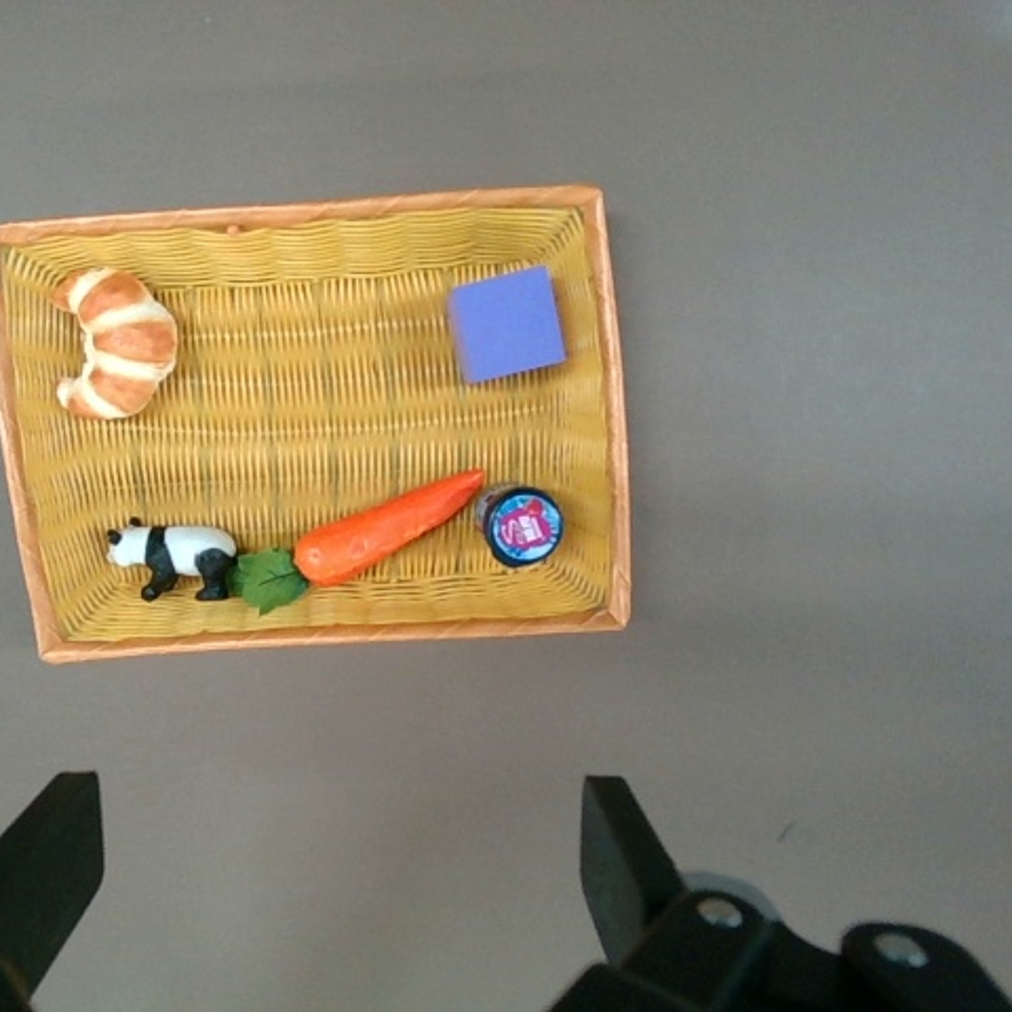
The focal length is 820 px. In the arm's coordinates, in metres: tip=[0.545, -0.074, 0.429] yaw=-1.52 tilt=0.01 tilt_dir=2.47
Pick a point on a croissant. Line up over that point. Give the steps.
Croissant: pixel (129, 332)
Spot straight below the gripper: (382, 550)
Error right in the image ≈ -0.160 m
Error up in the image ≈ 0.147 m
Image right, in the arm's axes = (cos(yaw), sin(yaw)) = (cos(-1.52), sin(-1.52)) = (0.051, -0.999)
Image up, in the arm's axes = (-sin(yaw), cos(yaw)) = (0.999, 0.051)
Move = error right × image right + error up × image up = -0.160 × (0.051, -0.999) + 0.147 × (0.999, 0.051) = (0.139, 0.167) m
New position = tip + move = (0.545, -0.074) + (0.139, 0.167) = (0.684, 0.093) m
Length of the move = √(0.139² + 0.167²) = 0.217 m
Already lined up (within 0.02 m)? 0.217 ≥ 0.02, so no
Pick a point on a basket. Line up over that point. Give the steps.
Basket: pixel (313, 401)
Spot straight below the gripper: (382, 550)
Error right in the image ≈ -0.048 m
Error up in the image ≈ 0.103 m
Image right, in the arm's axes = (cos(yaw), sin(yaw)) = (cos(-1.52), sin(-1.52)) = (0.051, -0.999)
Image up, in the arm's axes = (-sin(yaw), cos(yaw)) = (0.999, 0.051)
Move = error right × image right + error up × image up = -0.048 × (0.051, -0.999) + 0.103 × (0.999, 0.051) = (0.100, 0.053) m
New position = tip + move = (0.545, -0.074) + (0.100, 0.053) = (0.645, -0.021) m
Length of the move = √(0.100² + 0.053²) = 0.113 m
Already lined up (within 0.02 m)? 0.113 ≥ 0.02, so no
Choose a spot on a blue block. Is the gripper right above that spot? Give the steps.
Blue block: pixel (504, 317)
Spot straight below the gripper: (382, 550)
Error right in the image ≈ 0.080 m
Error up in the image ≈ 0.149 m
Image right, in the arm's axes = (cos(yaw), sin(yaw)) = (cos(-1.52), sin(-1.52)) = (0.051, -0.999)
Image up, in the arm's axes = (-sin(yaw), cos(yaw)) = (0.999, 0.051)
Move = error right × image right + error up × image up = 0.080 × (0.051, -0.999) + 0.149 × (0.999, 0.051) = (0.153, -0.072) m
New position = tip + move = (0.545, -0.074) + (0.153, -0.072) = (0.698, -0.146) m
Length of the move = √(0.153² + (-0.072)²) = 0.169 m
Lined up (within 0.02 m)? 0.169 ≥ 0.02, so no
